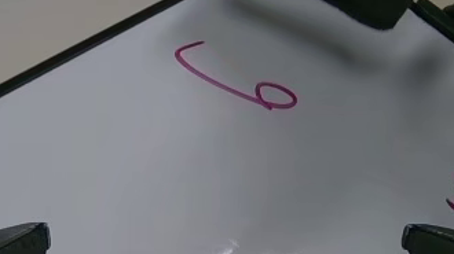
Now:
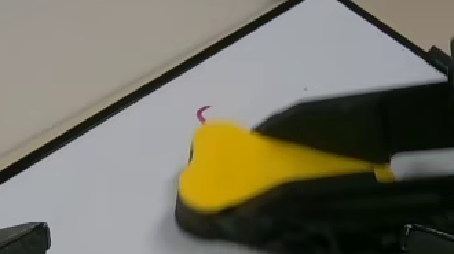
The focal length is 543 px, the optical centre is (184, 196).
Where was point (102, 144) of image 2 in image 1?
[78, 84]
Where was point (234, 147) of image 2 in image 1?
moved
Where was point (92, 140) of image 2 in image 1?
[68, 79]
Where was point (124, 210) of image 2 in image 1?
[101, 152]
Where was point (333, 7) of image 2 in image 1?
out of view
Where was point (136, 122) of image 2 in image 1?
[115, 63]
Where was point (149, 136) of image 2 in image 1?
[128, 78]
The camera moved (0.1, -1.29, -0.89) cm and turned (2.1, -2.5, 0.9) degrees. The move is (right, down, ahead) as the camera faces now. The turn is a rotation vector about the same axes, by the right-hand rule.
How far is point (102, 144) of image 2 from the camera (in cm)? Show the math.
Same point in image 1: (78, 84)
Lens distortion: small
With the camera's turn undone = (78, 84) rotated by (-2.1, 2.5, -0.9) degrees = (101, 107)
Parallax in y = 107 - 144 = -37 px
Pixels from centre = 107 - 196 = -89 px
Depth = (focal length * move down - pixels from centre * move ahead) / parallax = (543 * (-1.29) - (-89) * (-0.89)) / (-37) = (-700.47 - 79.21) / (-37) = -779.68 / (-37) = 21.1 cm
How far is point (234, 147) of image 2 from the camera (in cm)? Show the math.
Same point in image 1: it moved, so can't triangulate
Depth: about 17.8 cm
